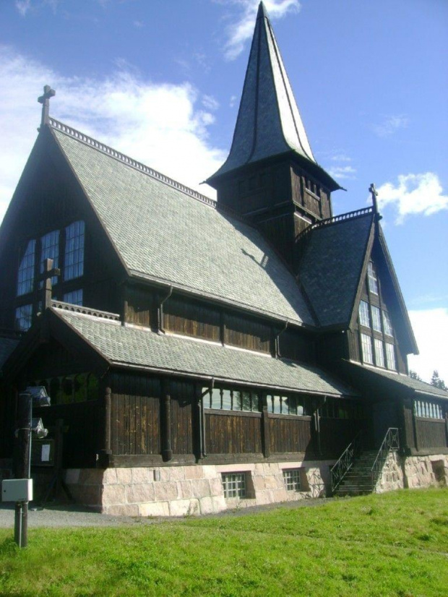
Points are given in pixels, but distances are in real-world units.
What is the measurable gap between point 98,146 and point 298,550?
61.6 ft

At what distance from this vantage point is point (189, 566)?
9.50 m

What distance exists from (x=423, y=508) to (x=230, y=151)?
26029 mm

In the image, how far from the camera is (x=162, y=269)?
20.8 m

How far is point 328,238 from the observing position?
33.9 meters

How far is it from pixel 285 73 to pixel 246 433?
2833cm

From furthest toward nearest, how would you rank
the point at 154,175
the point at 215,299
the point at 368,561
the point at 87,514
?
1. the point at 154,175
2. the point at 215,299
3. the point at 87,514
4. the point at 368,561

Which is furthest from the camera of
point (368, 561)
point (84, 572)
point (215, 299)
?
point (215, 299)

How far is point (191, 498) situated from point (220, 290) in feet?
26.1

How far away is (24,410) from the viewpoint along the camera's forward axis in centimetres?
1056

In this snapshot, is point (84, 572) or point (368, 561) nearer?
point (84, 572)

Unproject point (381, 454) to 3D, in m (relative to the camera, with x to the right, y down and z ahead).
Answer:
(6.17, 6.12, 25.12)

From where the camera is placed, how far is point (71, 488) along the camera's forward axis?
16.3 metres

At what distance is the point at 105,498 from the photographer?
1531 centimetres

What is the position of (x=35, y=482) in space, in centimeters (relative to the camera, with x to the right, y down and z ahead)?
(-502, 491, 1714)

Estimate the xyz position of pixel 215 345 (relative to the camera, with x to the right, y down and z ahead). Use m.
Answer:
(-0.29, 1.61, 22.25)

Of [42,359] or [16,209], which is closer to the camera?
[42,359]

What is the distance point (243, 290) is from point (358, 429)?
7963 millimetres

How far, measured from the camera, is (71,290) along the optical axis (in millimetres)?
21234

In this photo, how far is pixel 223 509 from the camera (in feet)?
59.3

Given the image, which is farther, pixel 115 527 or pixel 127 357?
pixel 127 357

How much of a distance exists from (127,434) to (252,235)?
17.3 meters

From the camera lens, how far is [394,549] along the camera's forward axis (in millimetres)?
11609
